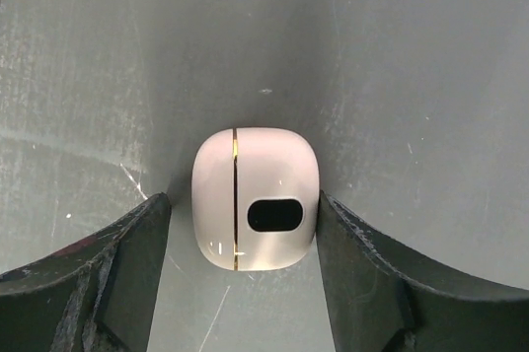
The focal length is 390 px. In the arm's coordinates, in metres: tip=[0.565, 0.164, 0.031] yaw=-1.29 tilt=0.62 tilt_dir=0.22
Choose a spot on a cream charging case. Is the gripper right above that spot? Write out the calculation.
Cream charging case: pixel (255, 175)
Where the gripper would land: (241, 200)
Gap right in the image ≈ 0.003 m
Gap up in the image ≈ 0.016 m
Image right, in the arm's axes = (cos(yaw), sin(yaw)) = (cos(-1.29), sin(-1.29)) = (0.277, -0.961)
Image up, in the arm's axes = (-sin(yaw), cos(yaw)) = (0.961, 0.277)
Move = gap right × image right + gap up × image up = 0.003 × (0.277, -0.961) + 0.016 × (0.961, 0.277) = (0.016, 0.002) m
New position = tip + move = (0.565, 0.164) + (0.016, 0.002) = (0.581, 0.166) m
Length of the move = √(0.016² + 0.002²) = 0.016 m
Lined up (within 0.02 m)? 0.016 < 0.02, so yes
